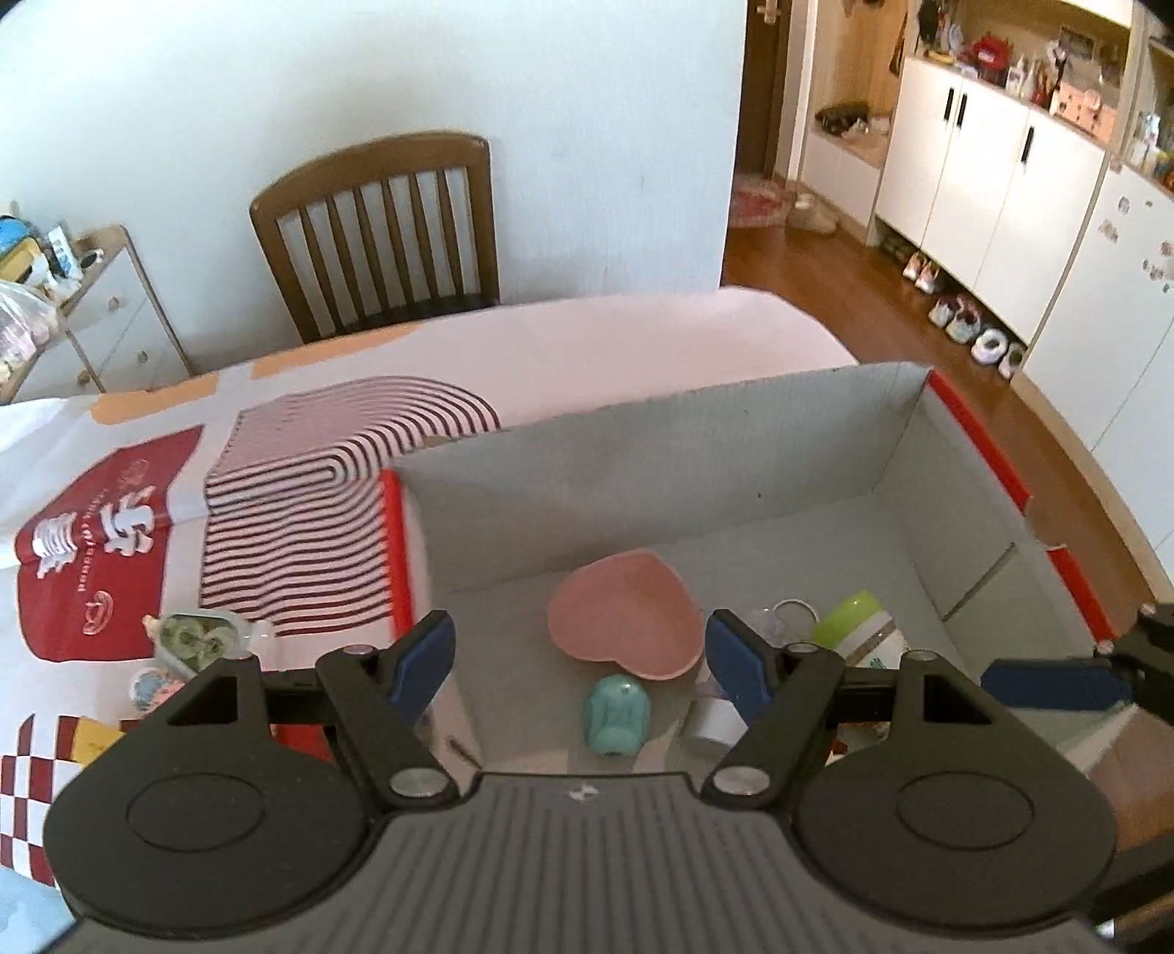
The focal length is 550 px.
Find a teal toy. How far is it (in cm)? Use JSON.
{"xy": [617, 716], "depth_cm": 22.8}
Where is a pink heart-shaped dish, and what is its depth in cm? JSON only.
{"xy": [624, 624], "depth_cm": 25.5}
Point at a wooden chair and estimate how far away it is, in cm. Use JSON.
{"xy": [382, 228], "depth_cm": 93.5}
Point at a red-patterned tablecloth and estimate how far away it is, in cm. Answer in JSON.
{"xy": [294, 514], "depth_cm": 31.8}
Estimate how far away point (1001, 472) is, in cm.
20.6
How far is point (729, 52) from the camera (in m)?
0.794
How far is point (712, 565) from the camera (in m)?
0.297
